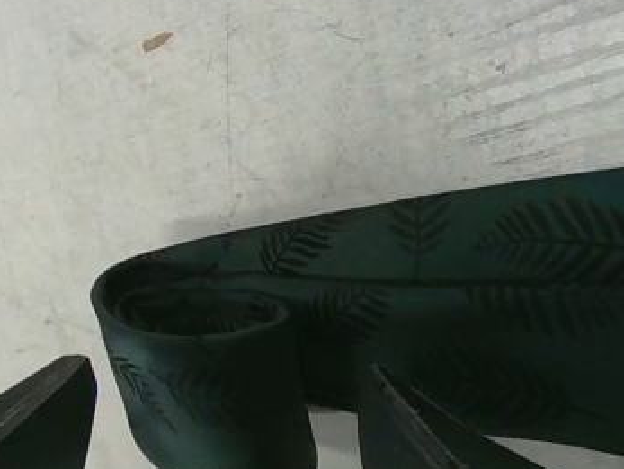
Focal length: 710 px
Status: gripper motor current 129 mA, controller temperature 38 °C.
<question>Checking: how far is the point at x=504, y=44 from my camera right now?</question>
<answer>approx. 15.0 cm</answer>
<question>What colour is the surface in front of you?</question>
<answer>The surface is a pale greyish white.</answer>
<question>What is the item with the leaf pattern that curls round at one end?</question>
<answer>It looks like a partly rolled strip of fabric, possibly a necktie.</answer>
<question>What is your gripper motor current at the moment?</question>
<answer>129 mA</answer>
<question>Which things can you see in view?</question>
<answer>I can see a partly rolled strip of patterned fabric, a scuffed surface with a small brown mark, and two dark gripper fingers.</answer>
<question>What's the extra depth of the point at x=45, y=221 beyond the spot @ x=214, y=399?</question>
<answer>approx. 10.2 cm</answer>
